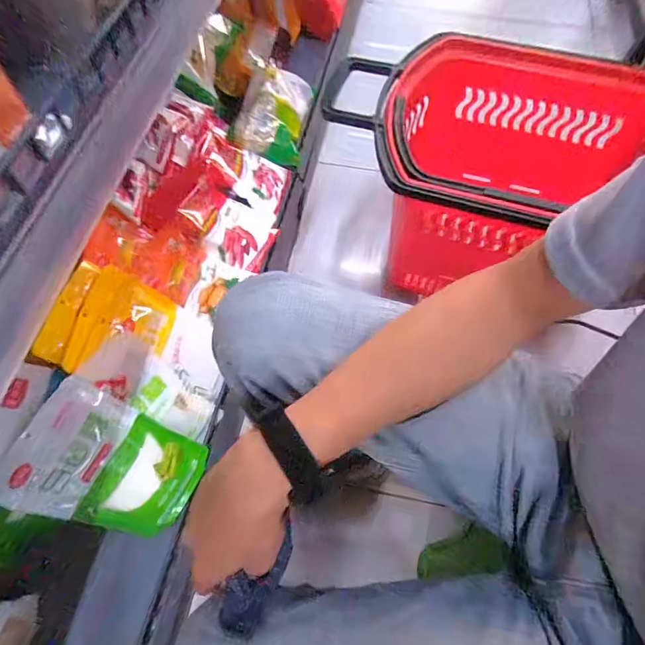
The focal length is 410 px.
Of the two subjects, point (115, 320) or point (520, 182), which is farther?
point (520, 182)

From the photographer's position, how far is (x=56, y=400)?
47.8 centimetres

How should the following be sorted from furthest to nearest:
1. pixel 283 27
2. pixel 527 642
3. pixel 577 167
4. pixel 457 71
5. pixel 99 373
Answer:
pixel 283 27 → pixel 577 167 → pixel 457 71 → pixel 99 373 → pixel 527 642

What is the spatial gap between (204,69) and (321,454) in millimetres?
834

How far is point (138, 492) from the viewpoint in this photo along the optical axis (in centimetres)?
52.9

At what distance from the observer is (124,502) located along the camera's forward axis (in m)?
0.523

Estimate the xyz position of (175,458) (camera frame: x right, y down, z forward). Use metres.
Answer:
(-0.199, 0.183, 0.552)

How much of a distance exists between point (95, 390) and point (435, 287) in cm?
60.9

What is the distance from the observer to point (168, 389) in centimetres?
57.6

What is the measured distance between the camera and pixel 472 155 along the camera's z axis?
0.803 m

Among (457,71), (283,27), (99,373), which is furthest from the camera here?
(283,27)

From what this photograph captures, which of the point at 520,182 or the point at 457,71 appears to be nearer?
the point at 457,71

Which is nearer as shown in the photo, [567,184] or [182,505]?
[182,505]

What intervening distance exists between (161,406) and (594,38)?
1.763 meters

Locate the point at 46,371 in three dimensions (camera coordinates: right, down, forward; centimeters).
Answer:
(-34.1, 6.1, 50.7)

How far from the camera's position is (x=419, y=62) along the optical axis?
642 mm

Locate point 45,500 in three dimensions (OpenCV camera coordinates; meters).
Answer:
(-0.322, 0.207, 0.476)

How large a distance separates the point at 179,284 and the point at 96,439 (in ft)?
0.861

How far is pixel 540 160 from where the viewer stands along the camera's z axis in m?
0.768

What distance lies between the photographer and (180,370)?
0.590 m

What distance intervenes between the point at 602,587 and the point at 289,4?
118.0 cm

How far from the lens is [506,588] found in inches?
13.36

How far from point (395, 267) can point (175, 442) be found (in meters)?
0.516
